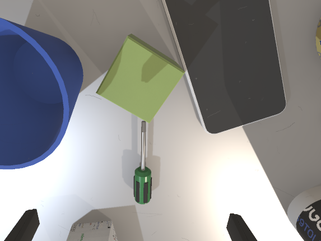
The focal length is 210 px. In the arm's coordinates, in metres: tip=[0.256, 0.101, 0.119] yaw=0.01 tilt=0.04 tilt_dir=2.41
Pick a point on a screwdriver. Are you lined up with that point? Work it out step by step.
Screwdriver: pixel (143, 174)
Going straight down, the gripper lands at: (138, 122)
Error right in the image ≈ 0.006 m
Error up in the image ≈ -0.049 m
Image right, in the arm's axes = (cos(yaw), sin(yaw)) = (cos(0.01), sin(0.01)) = (1.000, 0.010)
Image up, in the arm's axes = (-sin(yaw), cos(yaw)) = (-0.010, 1.000)
Move = error right × image right + error up × image up = 0.006 × (1.000, 0.010) + (-0.049) × (-0.010, 1.000) = (0.006, -0.049) m
Target = tip + move = (0.256, 0.101) + (0.006, -0.049) = (0.262, 0.052) m
Distance to move = √(0.006² + (-0.049)²) = 0.049 m
Lined up (within 0.02 m)? 0.049 ≥ 0.02, so no
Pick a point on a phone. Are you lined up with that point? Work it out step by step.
Phone: pixel (225, 45)
Going straight down, the gripper lands at: (138, 122)
Error right in the image ≈ 0.067 m
Error up in the image ≈ 0.073 m
Image right, in the arm's axes = (cos(yaw), sin(yaw)) = (cos(0.01), sin(0.01)) = (1.000, 0.010)
Image up, in the arm's axes = (-sin(yaw), cos(yaw)) = (-0.010, 1.000)
Move = error right × image right + error up × image up = 0.067 × (1.000, 0.010) + 0.073 × (-0.010, 1.000) = (0.066, 0.074) m
Target = tip + move = (0.256, 0.101) + (0.066, 0.074) = (0.322, 0.175) m
Distance to move = √(0.066² + 0.074²) = 0.099 m
Lined up (within 0.02 m)? 0.099 ≥ 0.02, so no
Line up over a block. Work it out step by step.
Block: pixel (140, 78)
Going straight down, the gripper lands at: (138, 122)
Error right in the image ≈ 0.001 m
Error up in the image ≈ 0.053 m
Image right, in the arm's axes = (cos(yaw), sin(yaw)) = (cos(0.01), sin(0.01)) = (1.000, 0.010)
Image up, in the arm's axes = (-sin(yaw), cos(yaw)) = (-0.010, 1.000)
Move = error right × image right + error up × image up = 0.001 × (1.000, 0.010) + 0.053 × (-0.010, 1.000) = (0.000, 0.053) m
Target = tip + move = (0.256, 0.101) + (0.000, 0.053) = (0.256, 0.154) m
Distance to move = √(0.000² + 0.053²) = 0.053 m
Lined up to begin with (within 0.02 m)? 0.053 ≥ 0.02, so no
